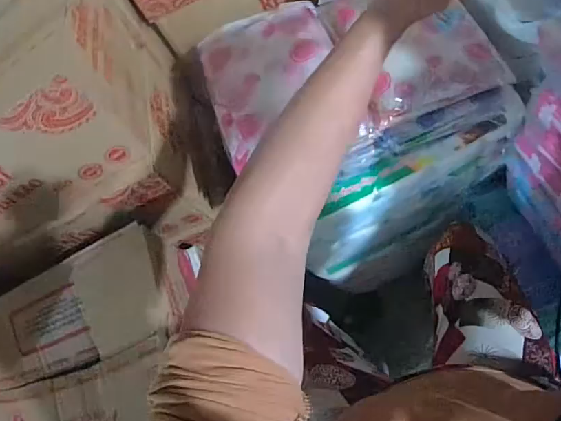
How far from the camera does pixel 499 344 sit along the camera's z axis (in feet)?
1.603

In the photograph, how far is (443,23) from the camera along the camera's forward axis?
0.567 m

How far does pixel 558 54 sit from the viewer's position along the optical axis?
15.36 inches

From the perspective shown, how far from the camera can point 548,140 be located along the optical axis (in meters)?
0.479

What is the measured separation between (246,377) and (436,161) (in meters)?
0.533

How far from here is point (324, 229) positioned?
28.04 inches

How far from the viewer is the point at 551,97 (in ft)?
1.440

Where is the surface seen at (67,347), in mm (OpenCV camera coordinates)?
(-376, 247, 642)

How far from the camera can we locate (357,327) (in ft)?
3.346

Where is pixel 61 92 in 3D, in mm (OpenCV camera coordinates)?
(-281, -129, 463)

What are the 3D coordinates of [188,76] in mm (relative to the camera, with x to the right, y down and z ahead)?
(-216, -291, 907)

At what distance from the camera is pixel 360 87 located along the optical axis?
1.023 ft

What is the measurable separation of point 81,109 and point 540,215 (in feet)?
2.245

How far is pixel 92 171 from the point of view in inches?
24.00
